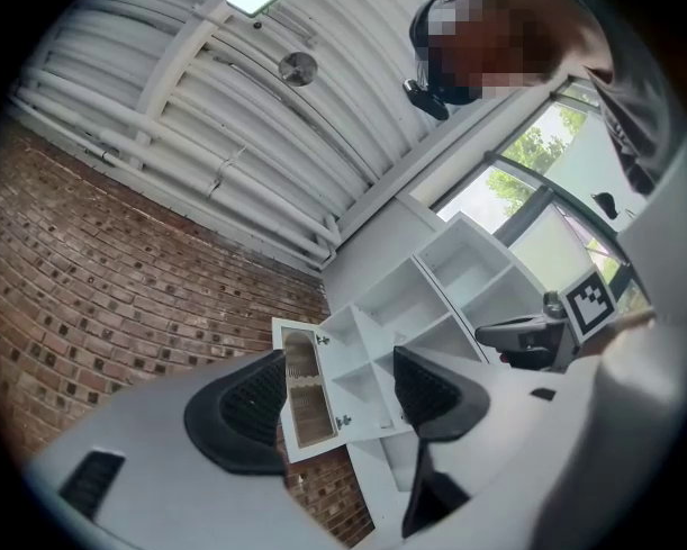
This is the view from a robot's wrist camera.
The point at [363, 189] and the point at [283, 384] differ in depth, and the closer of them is the point at [283, 384].
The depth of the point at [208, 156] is 0.653 meters.
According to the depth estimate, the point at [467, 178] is 1.306 meters from the camera.
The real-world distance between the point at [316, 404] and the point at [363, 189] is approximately 1.678 meters.
